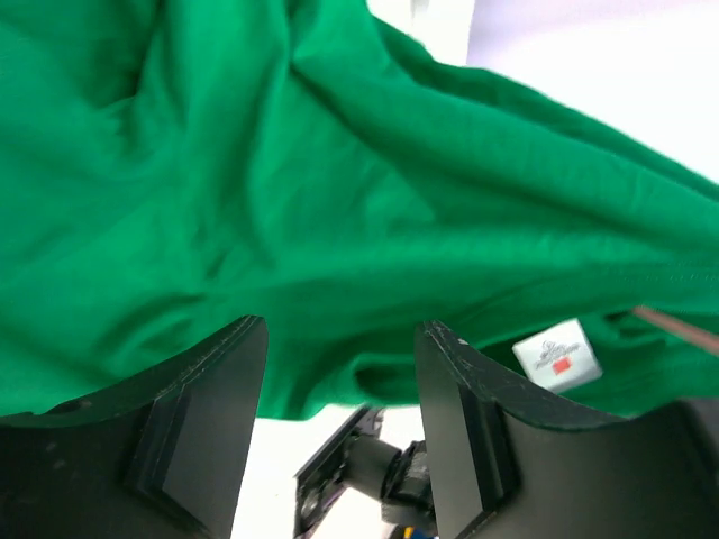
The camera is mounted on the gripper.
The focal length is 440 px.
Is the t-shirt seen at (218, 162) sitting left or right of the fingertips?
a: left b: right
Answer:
a
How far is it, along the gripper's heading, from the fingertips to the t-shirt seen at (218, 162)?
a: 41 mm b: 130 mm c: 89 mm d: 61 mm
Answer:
c
